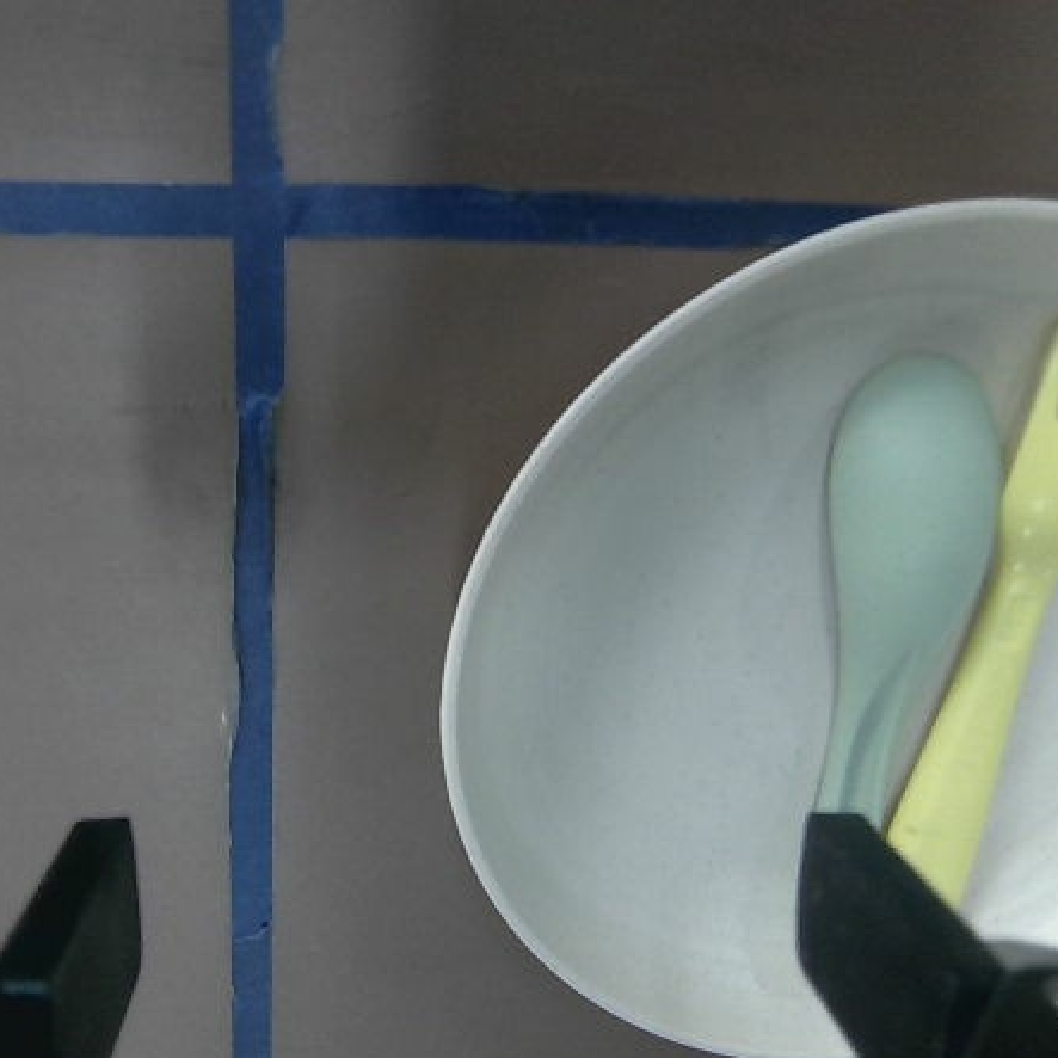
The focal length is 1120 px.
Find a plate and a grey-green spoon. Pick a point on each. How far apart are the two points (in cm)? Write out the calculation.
Plate: at (641, 669), depth ≈ 25.3 cm
Grey-green spoon: at (918, 466), depth ≈ 22.7 cm
Difference across the image ≈ 6.7 cm
Depth difference = 25.3 − 22.7 = 2.6 cm
Total distance = √(difference across the image² + depth difference²) = √(6.7² + 2.6²) = 7.2 cm
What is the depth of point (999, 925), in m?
0.275
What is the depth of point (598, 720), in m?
0.254
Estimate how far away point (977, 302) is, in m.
0.224
